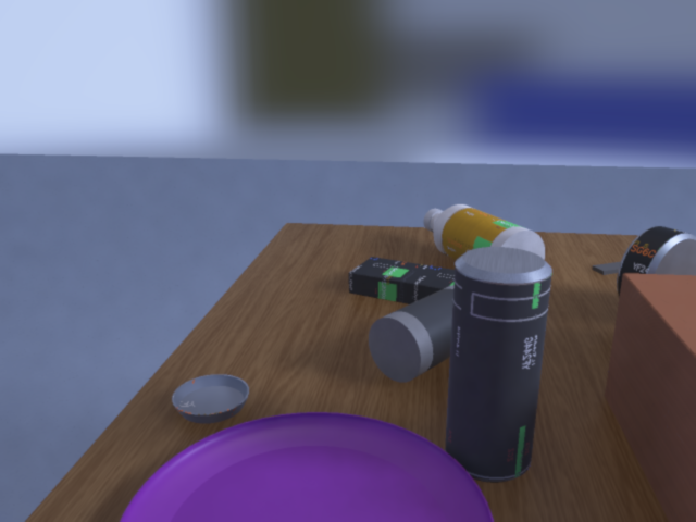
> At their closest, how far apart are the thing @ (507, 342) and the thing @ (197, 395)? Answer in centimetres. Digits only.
14
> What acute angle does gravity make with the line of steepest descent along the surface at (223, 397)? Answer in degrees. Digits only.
90
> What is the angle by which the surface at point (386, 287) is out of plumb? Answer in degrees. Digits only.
0
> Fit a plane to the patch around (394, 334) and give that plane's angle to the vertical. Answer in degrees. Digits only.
0
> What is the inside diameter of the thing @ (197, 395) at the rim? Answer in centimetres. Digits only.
5
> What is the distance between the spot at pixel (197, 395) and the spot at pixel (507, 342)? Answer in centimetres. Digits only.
24
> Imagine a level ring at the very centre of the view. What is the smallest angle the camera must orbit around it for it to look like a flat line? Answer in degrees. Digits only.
20
